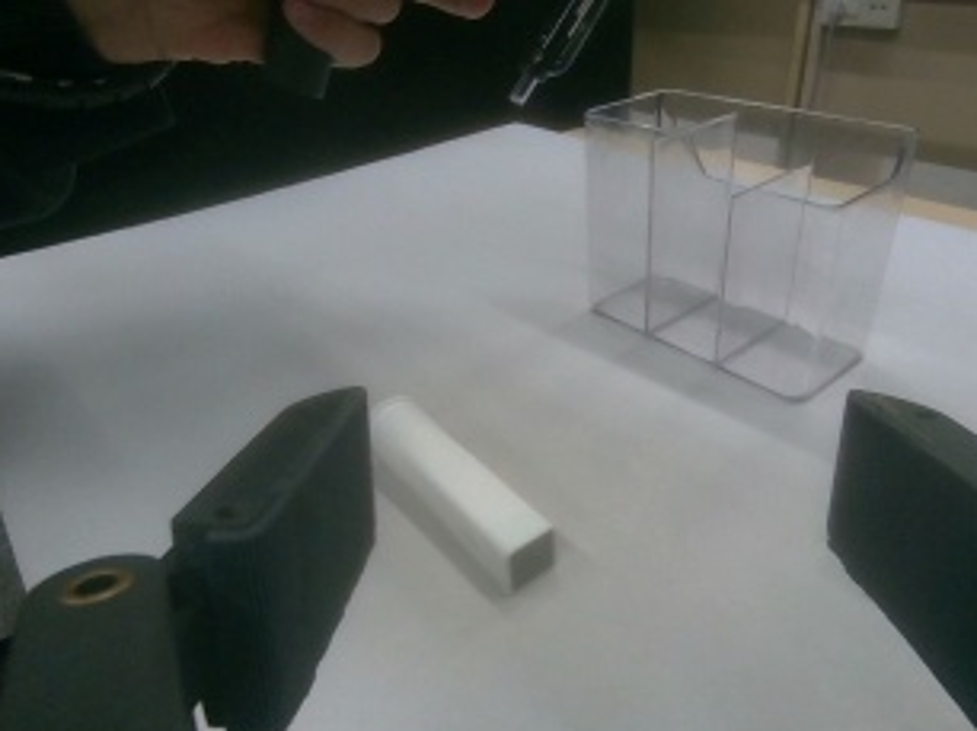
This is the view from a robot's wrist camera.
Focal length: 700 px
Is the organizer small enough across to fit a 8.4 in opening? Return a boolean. True
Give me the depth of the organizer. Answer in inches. 10.5 in.
